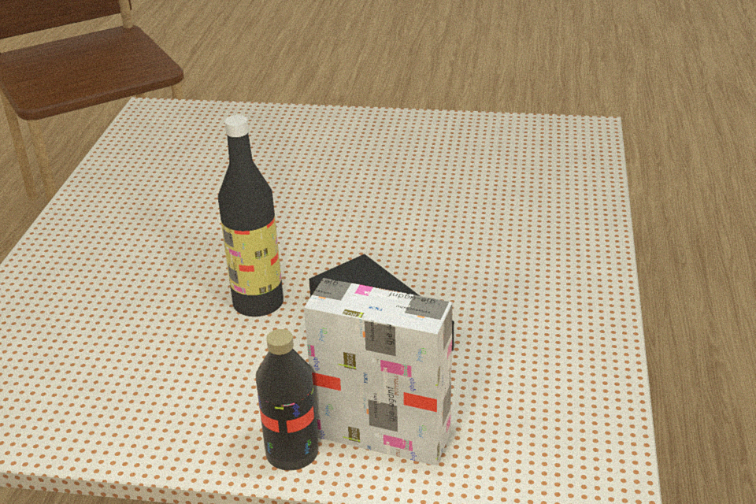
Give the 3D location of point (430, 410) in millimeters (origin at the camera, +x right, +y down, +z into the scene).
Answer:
(61, 184, 1165)

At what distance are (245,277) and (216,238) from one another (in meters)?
0.234

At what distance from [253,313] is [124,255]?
280 mm

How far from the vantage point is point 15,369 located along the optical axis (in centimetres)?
138.4

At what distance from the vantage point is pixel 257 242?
1.394 m

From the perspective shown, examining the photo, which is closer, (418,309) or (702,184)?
(418,309)

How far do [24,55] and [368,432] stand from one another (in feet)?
6.485

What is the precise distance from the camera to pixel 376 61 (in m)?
3.777

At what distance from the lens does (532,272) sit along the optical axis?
1535 mm

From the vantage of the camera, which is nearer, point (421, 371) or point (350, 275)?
point (421, 371)

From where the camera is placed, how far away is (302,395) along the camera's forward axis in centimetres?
115.8

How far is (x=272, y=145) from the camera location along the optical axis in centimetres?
189.3

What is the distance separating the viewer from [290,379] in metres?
1.143

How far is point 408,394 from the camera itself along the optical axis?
1162 mm

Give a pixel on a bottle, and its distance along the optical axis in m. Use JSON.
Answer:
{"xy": [287, 405], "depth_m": 1.154}

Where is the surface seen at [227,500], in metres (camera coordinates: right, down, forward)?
(-0.180, 0.297, 1.197)

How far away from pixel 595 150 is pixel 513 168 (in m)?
0.167

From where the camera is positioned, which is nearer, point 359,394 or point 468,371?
point 359,394
